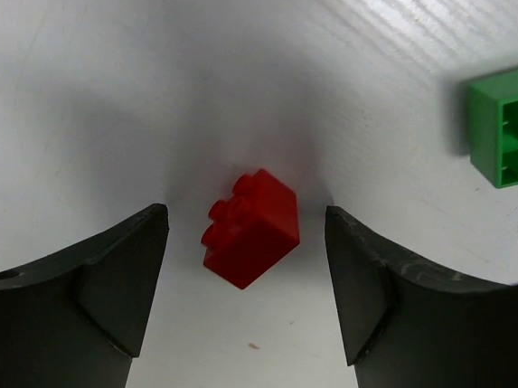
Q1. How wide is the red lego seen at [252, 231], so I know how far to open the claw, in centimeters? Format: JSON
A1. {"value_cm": 4.4}

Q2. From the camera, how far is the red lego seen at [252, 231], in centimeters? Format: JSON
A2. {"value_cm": 12.1}

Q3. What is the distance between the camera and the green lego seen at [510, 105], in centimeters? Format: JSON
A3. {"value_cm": 11.1}

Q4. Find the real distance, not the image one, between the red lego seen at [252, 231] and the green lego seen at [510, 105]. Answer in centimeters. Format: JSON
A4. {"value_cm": 9.2}

